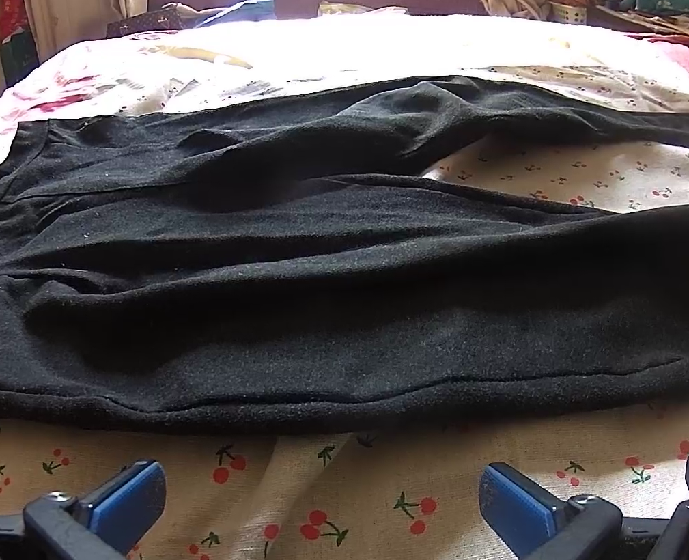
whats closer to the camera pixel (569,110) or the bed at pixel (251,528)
bed at pixel (251,528)
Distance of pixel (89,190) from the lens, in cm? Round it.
32
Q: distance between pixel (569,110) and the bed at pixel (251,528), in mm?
370
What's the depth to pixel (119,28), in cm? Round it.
167
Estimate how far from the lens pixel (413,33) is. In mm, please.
843
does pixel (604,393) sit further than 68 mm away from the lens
Yes.
